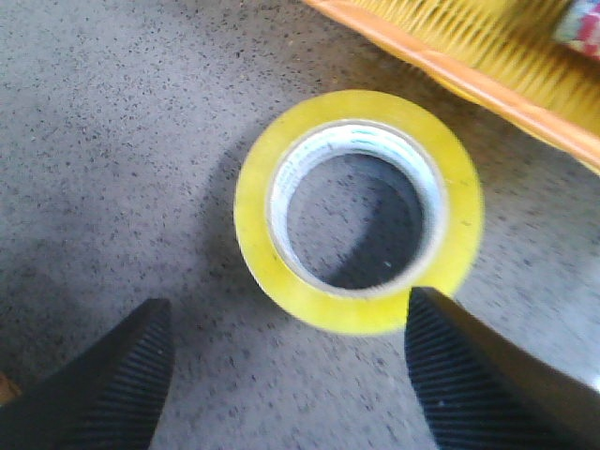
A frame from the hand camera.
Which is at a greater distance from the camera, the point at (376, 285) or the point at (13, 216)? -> The point at (13, 216)
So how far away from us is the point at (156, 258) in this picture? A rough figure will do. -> ~28 cm
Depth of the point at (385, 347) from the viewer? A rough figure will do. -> ~25 cm
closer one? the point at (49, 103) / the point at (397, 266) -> The point at (397, 266)
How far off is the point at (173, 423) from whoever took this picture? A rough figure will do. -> ~26 cm
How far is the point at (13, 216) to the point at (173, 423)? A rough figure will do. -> ~17 cm
